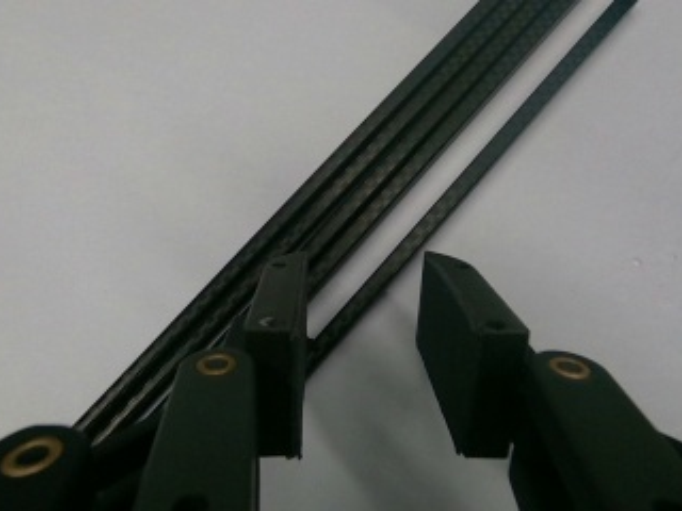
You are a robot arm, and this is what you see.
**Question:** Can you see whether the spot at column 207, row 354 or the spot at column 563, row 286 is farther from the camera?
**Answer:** The spot at column 563, row 286

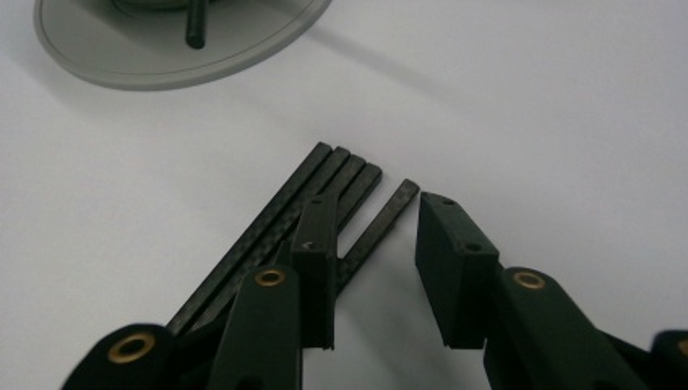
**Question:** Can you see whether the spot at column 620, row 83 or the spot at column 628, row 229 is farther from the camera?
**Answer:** The spot at column 620, row 83

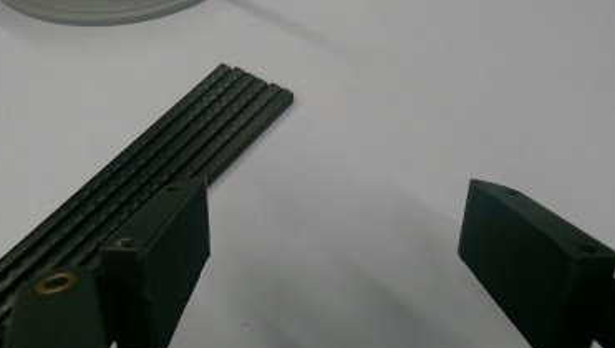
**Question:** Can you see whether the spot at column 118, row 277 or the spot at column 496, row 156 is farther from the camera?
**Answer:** The spot at column 496, row 156

